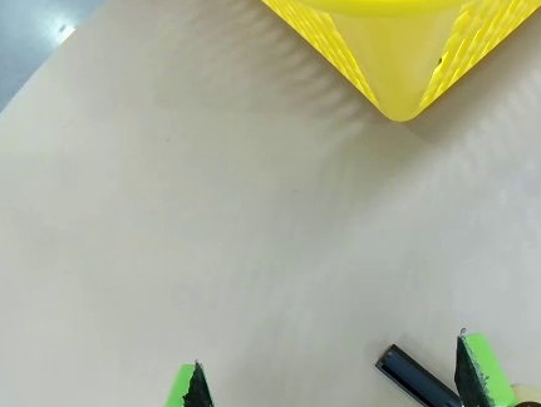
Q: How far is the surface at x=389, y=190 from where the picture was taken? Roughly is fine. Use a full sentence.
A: The z-distance from the camera to the surface at x=389, y=190 is 245 millimetres.
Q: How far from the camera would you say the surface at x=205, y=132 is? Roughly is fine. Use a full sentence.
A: The camera sees the surface at x=205, y=132 at a depth of 281 millimetres.
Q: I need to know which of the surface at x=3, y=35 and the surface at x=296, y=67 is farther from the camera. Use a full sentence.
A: Of the surface at x=3, y=35 and the surface at x=296, y=67, the more distant from the viewpoint is the surface at x=3, y=35.
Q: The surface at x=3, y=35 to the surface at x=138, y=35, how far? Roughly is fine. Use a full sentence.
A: The real-world distance between the surface at x=3, y=35 and the surface at x=138, y=35 is approximately 1885 millimetres.
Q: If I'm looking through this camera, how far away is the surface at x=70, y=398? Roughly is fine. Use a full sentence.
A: In camera coordinates, the surface at x=70, y=398 has a depth of 277 millimetres.
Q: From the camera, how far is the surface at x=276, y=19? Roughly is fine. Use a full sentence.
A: As far as I can tell, the surface at x=276, y=19 is 282 millimetres from the camera.
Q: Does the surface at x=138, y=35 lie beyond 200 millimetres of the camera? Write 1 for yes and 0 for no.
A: 1
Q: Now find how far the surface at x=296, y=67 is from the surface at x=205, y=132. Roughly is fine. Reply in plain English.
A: Straight-line distance, the surface at x=205, y=132 to the surface at x=296, y=67: 70 millimetres.
